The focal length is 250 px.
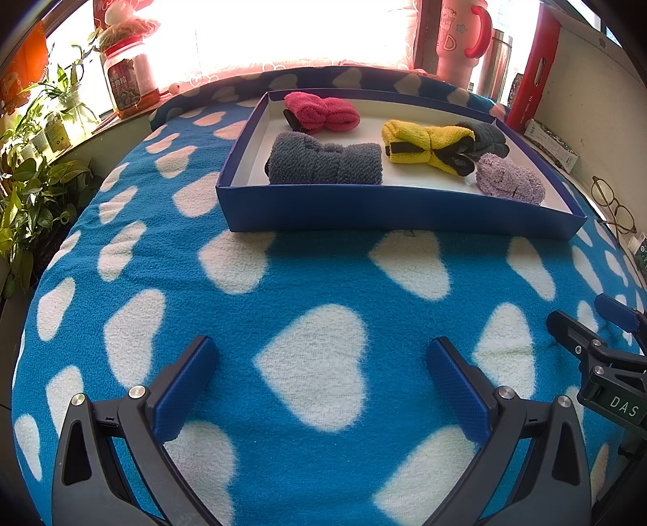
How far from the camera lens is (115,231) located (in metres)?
0.159

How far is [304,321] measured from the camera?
117mm

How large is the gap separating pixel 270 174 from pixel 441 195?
4.12 inches

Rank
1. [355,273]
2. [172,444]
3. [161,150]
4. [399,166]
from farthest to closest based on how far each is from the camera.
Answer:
[161,150] > [399,166] > [355,273] > [172,444]

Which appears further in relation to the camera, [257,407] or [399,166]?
[399,166]

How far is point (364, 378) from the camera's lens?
0.101m

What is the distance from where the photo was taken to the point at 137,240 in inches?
5.94

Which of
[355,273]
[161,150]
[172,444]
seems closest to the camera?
[172,444]

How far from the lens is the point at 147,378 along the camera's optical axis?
95mm

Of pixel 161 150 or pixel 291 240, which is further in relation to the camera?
pixel 161 150

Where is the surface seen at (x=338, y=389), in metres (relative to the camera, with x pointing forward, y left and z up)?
(0.098, -0.008, -0.052)

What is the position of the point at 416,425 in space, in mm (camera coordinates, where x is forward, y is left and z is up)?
(87, -42, -68)

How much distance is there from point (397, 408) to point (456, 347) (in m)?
0.044

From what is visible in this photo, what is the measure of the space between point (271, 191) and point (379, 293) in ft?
0.259

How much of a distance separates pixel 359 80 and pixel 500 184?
12.44 inches

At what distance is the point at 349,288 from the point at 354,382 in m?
0.049

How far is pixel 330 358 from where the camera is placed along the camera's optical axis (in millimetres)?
107

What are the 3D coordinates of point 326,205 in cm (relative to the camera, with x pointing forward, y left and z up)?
(13.6, -0.4, 3.6)

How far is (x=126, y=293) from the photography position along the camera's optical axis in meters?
0.124

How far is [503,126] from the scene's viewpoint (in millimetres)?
236

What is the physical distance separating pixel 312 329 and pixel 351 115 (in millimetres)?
213

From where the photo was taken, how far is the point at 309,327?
116mm

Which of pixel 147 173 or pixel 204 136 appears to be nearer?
pixel 147 173
